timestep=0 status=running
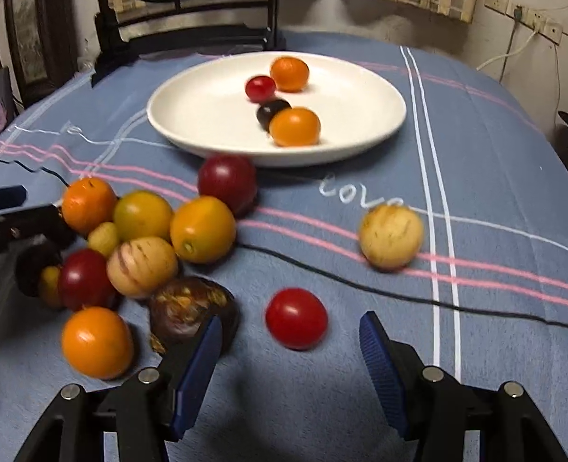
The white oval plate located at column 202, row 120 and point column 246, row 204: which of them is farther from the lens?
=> The white oval plate located at column 202, row 120
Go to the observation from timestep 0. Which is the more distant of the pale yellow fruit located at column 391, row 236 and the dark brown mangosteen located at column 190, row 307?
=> The pale yellow fruit
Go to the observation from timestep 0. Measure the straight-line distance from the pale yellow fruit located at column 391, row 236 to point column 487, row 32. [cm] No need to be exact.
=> 108 centimetres
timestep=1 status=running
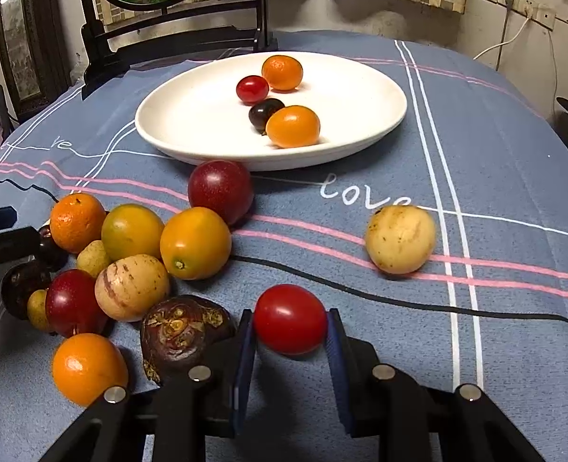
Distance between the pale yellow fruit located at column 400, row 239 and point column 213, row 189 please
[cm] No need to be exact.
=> 10 centimetres
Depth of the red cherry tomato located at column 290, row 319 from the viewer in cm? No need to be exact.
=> 11 centimetres
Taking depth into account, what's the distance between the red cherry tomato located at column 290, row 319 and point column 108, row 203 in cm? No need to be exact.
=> 18 centimetres
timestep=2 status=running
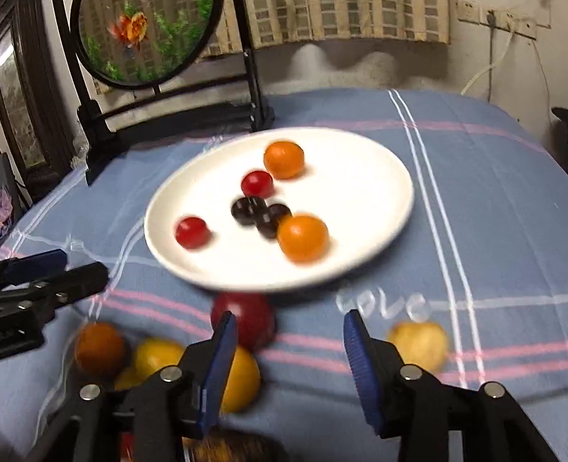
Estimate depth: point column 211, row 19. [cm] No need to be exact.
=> 33 centimetres
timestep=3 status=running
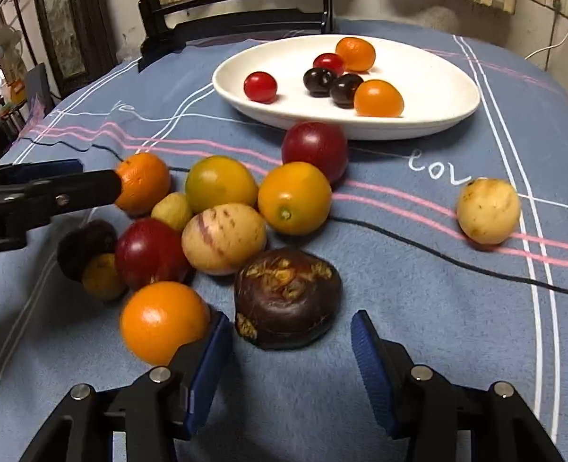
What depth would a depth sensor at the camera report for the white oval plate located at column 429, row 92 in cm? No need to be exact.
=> 24 centimetres
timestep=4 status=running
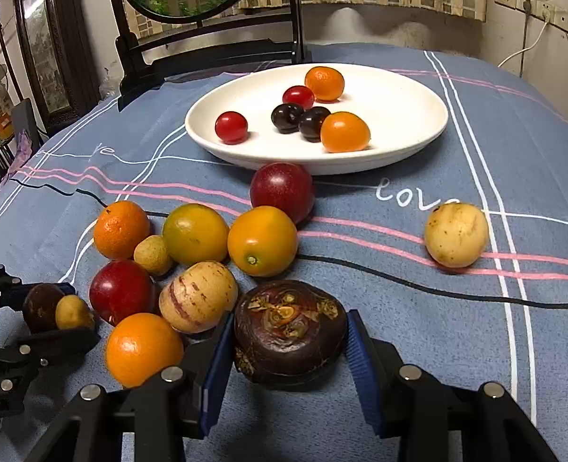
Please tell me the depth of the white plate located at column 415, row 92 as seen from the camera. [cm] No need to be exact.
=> 27 centimetres
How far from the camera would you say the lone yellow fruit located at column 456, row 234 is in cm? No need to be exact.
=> 13 centimetres
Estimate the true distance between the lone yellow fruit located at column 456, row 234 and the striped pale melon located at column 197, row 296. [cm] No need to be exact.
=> 13 centimetres
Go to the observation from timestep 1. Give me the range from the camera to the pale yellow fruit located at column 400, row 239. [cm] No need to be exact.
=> 13 centimetres
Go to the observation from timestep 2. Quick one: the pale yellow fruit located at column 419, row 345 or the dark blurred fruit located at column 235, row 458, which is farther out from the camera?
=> The pale yellow fruit
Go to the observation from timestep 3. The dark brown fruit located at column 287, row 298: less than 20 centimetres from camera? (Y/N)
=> Y
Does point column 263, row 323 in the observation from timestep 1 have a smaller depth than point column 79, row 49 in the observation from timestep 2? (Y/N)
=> Y
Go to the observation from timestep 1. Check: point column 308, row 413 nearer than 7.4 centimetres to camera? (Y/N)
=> N
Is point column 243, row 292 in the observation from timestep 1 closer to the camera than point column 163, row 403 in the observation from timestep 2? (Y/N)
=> N
